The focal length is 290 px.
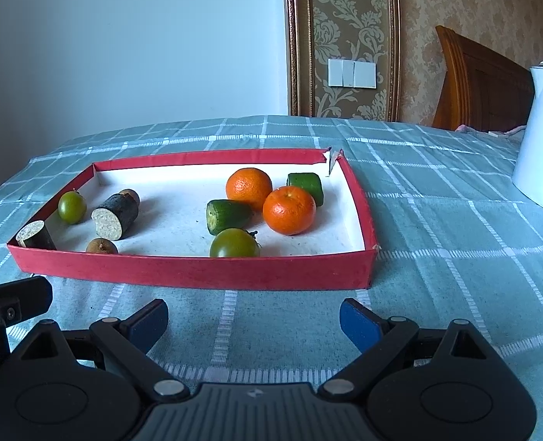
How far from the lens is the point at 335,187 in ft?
1.021

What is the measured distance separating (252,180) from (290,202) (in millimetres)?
44

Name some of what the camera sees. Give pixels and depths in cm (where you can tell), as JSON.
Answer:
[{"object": "green tomato", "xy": [234, 243], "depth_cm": 19.0}, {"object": "white kettle", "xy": [542, 138]}, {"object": "red tray", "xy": [196, 272], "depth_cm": 18.0}]

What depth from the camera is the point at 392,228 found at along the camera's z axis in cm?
25.4

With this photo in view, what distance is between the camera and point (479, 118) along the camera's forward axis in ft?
2.944

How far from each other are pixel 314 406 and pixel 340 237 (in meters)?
0.199

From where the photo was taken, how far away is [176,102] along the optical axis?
0.800m

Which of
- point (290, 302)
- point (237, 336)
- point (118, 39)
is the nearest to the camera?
point (237, 336)

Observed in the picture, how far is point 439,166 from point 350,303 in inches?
14.79

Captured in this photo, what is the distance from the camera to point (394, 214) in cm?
27.4

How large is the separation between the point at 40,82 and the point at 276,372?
102.8cm

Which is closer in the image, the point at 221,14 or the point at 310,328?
the point at 310,328

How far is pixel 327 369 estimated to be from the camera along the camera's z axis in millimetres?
140

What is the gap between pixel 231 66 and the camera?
2.571ft

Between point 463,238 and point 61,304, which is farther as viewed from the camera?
point 463,238

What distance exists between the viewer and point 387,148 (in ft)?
1.480

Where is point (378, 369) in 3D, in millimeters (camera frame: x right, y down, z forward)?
(27, 36, 61)

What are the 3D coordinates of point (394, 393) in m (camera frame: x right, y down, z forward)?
(0.027, 0.037, 0.050)
